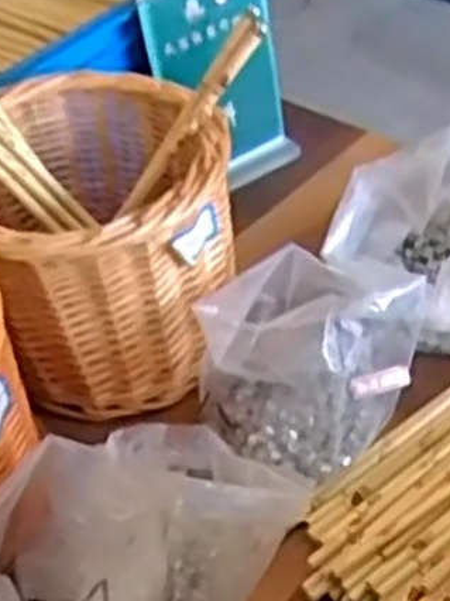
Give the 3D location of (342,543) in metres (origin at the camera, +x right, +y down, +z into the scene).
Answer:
(0.063, 0.131, 0.564)

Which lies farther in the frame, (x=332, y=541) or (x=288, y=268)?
(x=288, y=268)

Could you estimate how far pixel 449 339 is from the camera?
26.32 inches

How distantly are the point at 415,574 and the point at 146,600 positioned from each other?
0.136m

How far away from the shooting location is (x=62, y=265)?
58.9 cm

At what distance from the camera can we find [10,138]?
2.172 ft

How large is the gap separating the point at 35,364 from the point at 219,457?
0.136 m

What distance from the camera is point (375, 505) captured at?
0.585 metres

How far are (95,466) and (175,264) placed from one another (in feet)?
0.419

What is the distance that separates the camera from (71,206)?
2.201 ft

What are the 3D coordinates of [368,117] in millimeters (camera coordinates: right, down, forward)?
(366, -462, 2730)

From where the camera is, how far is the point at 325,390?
621mm

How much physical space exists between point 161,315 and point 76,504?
0.129m

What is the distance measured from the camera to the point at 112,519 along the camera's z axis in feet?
1.775

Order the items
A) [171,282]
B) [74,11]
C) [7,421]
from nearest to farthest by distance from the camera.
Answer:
1. [7,421]
2. [171,282]
3. [74,11]

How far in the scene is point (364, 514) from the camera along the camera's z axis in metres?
0.581

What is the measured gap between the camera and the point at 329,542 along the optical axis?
56.8 centimetres

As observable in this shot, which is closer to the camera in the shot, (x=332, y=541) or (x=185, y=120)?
(x=332, y=541)

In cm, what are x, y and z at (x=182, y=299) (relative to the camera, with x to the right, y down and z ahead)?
(-2.4, 0.0, 63.7)

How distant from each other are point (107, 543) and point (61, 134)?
0.296 m

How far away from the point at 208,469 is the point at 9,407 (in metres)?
0.117

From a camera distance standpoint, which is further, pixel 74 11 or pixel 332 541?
pixel 74 11

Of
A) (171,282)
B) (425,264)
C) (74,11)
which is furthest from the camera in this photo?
(74,11)
